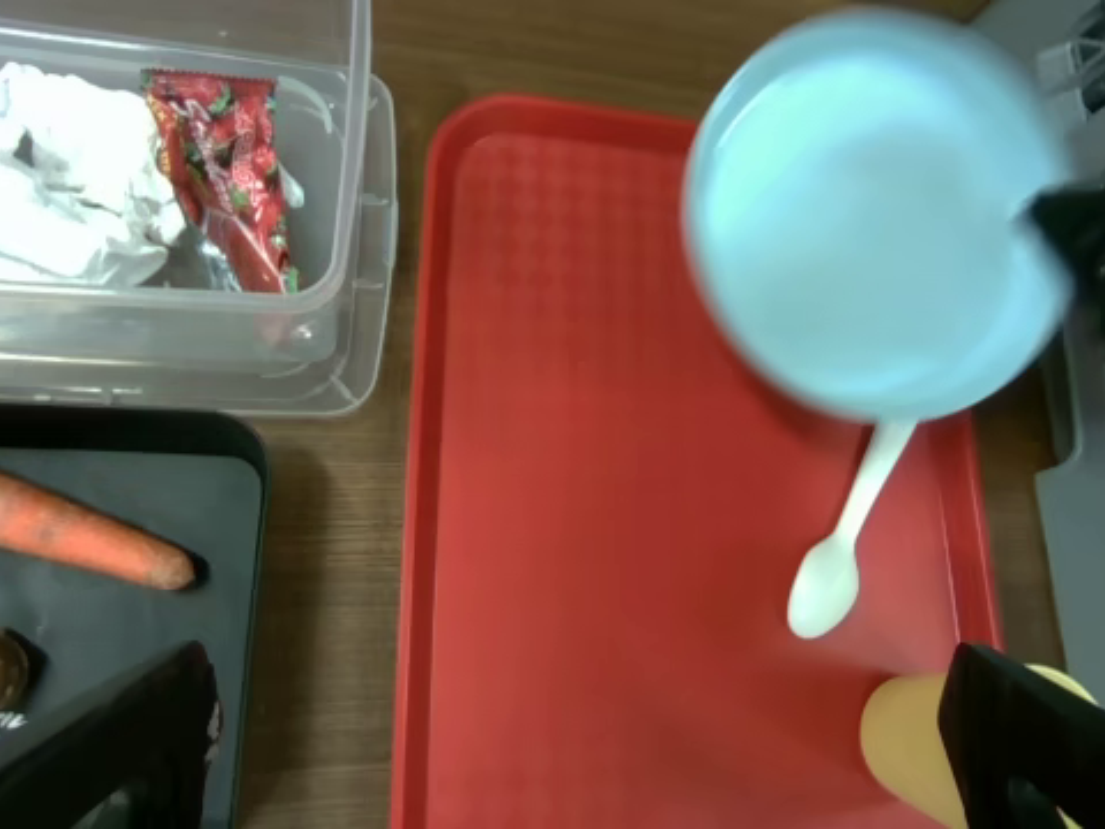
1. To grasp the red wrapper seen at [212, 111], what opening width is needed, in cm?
4.7 cm
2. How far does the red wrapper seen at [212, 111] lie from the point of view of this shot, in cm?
33.2 cm
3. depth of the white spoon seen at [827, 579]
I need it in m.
0.375 m
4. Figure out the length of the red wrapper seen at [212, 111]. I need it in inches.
3.5 in
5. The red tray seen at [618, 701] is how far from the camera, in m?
0.341 m
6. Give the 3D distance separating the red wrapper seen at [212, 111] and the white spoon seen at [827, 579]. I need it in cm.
36.5 cm
